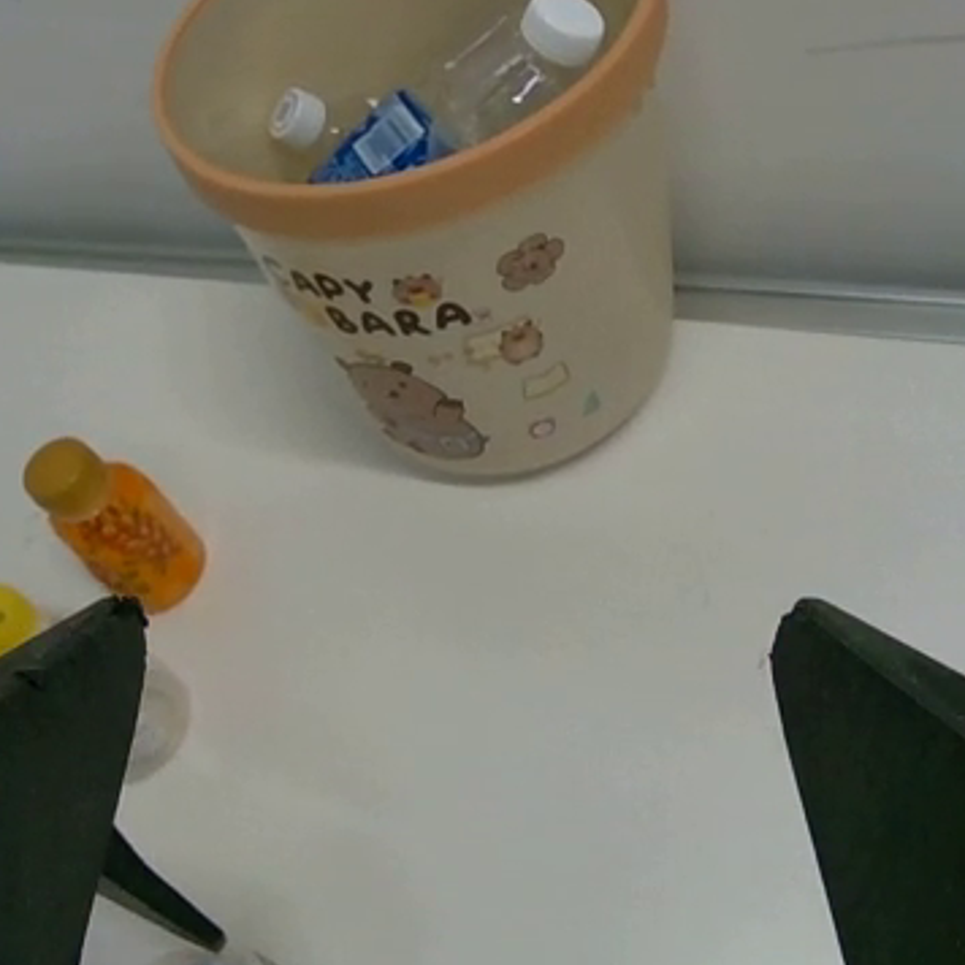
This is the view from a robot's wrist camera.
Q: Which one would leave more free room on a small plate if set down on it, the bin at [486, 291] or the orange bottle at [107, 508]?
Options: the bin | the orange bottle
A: the orange bottle
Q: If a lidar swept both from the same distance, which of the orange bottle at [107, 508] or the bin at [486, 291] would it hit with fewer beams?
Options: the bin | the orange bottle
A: the orange bottle
